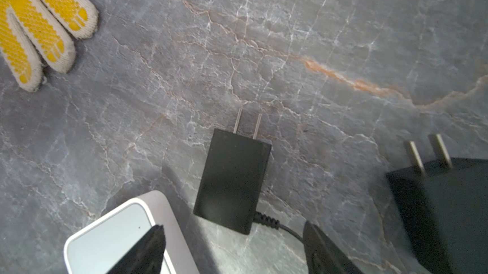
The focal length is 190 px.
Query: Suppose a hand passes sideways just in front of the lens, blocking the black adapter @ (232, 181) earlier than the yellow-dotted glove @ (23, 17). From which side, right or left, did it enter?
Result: Right.
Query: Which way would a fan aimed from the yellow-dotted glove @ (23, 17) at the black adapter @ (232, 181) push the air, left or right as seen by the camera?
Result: Right.
